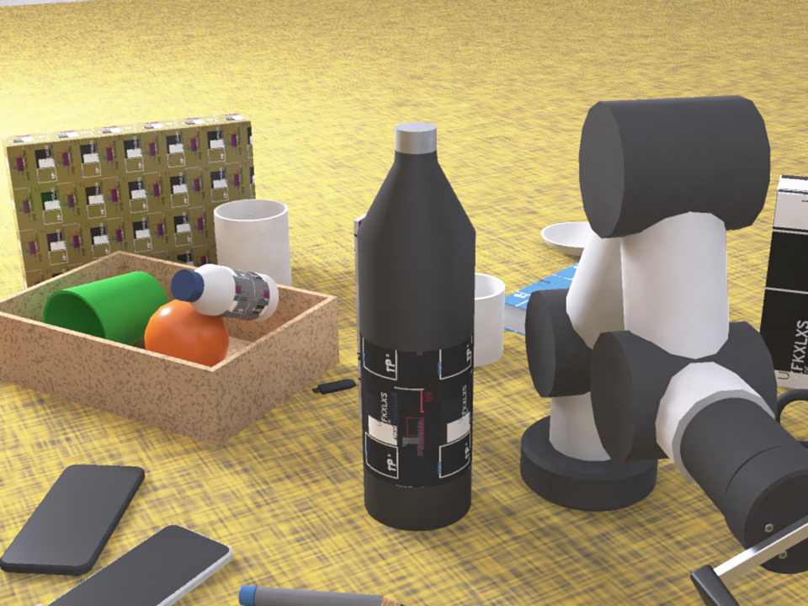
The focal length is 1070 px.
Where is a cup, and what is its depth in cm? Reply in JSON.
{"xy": [112, 305], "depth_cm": 108.4}
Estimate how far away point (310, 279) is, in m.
1.359
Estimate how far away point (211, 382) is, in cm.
94.5
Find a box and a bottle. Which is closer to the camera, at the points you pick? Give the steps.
Box: at (125, 190), depth ~ 129.2 cm
Bottle: at (226, 292), depth ~ 102.2 cm
Comparison: 102.2 < 129.2
Closer: bottle
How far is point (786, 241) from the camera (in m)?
1.014
